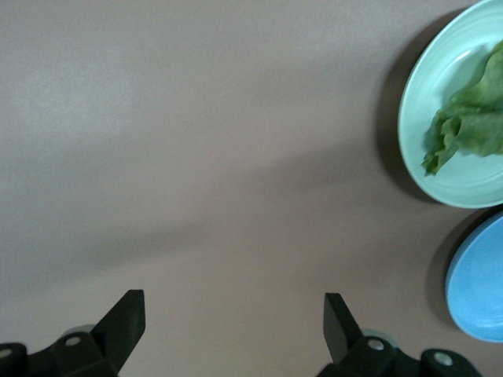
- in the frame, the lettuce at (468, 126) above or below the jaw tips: above
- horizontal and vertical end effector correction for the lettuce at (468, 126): right by 8.5in, up by 4.5in
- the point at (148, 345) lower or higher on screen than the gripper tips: lower
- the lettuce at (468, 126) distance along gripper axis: 5.4in
